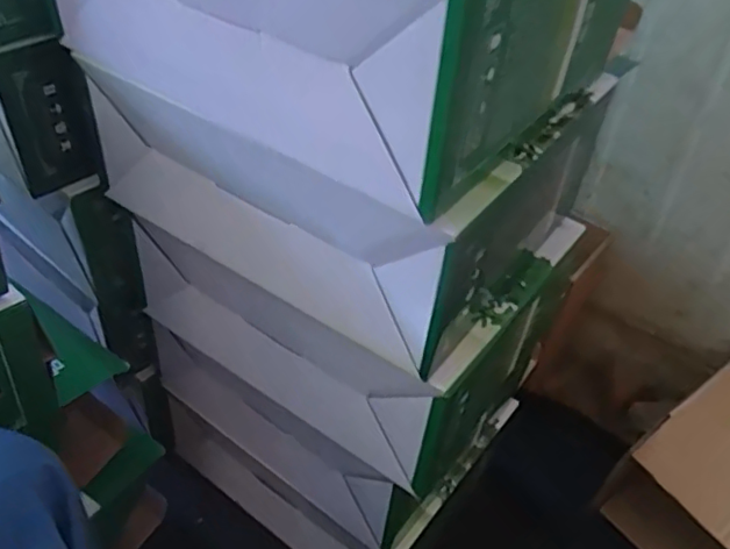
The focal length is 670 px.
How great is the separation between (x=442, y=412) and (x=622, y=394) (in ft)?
1.974

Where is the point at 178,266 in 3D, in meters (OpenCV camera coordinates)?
(-0.170, -0.007, 0.610)

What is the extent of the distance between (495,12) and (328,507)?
1.879ft

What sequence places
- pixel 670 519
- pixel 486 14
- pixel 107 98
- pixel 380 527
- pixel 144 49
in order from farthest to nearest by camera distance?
pixel 670 519, pixel 380 527, pixel 107 98, pixel 144 49, pixel 486 14

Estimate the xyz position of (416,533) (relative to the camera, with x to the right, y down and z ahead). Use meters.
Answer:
(0.053, 0.267, 0.690)

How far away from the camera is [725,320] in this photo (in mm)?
890

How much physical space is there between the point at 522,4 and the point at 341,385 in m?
0.344

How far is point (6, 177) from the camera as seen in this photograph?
70.2 centimetres

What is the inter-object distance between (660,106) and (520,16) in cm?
55.5

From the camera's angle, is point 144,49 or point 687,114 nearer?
point 144,49

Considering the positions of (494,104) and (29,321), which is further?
(29,321)

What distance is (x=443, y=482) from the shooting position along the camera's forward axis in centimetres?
73.4

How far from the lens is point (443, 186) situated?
1.238 feet

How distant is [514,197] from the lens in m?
0.451

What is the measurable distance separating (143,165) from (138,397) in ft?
1.249

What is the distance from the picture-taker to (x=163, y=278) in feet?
2.118

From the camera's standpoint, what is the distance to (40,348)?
1.708ft

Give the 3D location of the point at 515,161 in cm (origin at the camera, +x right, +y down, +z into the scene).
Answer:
(9.9, -7.5, 44.2)

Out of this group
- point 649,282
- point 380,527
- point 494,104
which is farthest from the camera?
point 649,282

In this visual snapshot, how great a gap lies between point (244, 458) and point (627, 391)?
0.569 metres

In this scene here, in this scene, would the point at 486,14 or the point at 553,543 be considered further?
the point at 553,543

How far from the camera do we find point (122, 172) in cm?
58.2

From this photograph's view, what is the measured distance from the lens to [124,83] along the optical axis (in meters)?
0.489
